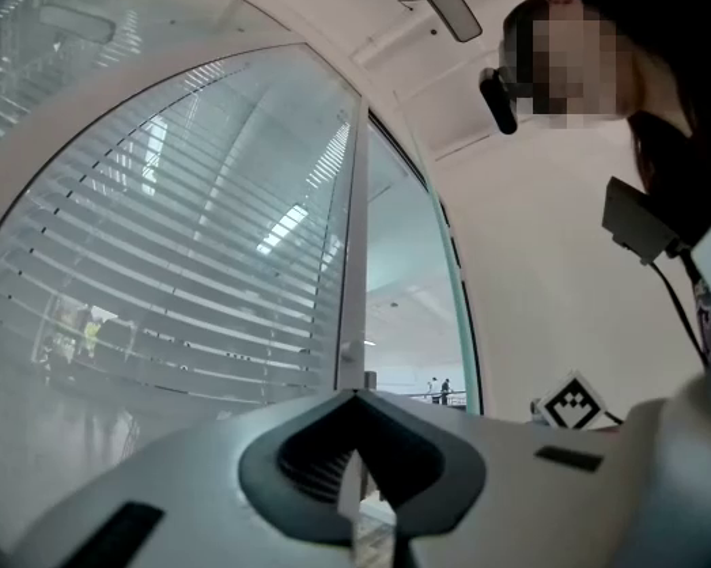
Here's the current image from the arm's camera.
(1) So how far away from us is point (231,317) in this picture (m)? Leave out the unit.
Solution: 0.187
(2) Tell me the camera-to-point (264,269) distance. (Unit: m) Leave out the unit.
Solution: 0.231
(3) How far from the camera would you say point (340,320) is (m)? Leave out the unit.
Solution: 0.279
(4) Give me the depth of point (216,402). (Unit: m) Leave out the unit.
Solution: 0.151
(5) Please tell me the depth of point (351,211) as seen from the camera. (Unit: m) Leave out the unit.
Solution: 0.386
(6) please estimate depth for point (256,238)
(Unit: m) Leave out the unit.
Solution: 0.234
